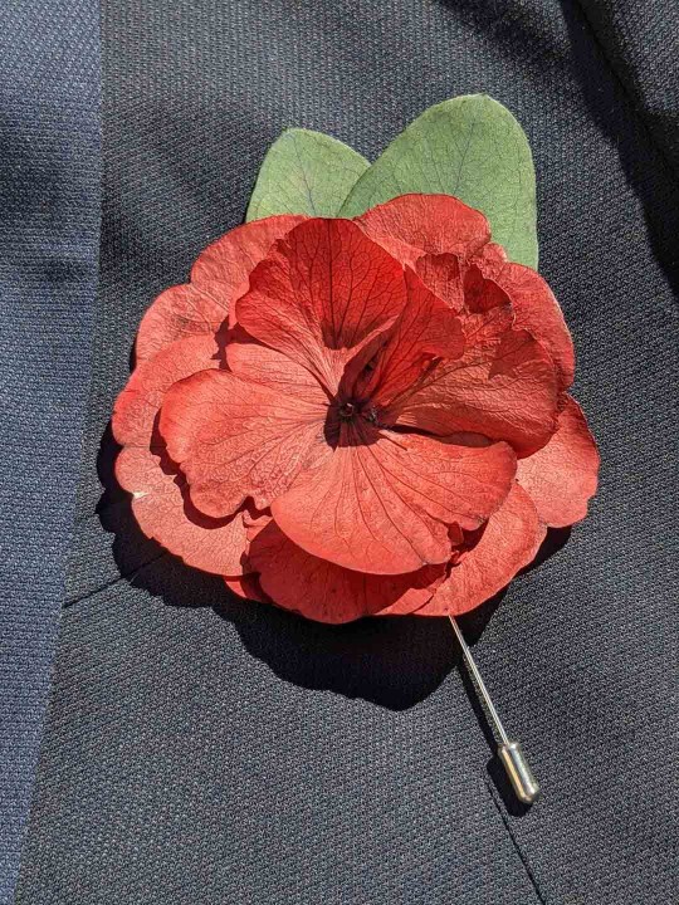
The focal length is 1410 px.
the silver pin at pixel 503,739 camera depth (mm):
225
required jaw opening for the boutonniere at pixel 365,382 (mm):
79
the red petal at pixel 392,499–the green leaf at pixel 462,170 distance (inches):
2.3
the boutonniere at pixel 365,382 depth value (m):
0.216
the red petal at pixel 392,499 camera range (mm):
205
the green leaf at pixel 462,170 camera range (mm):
228
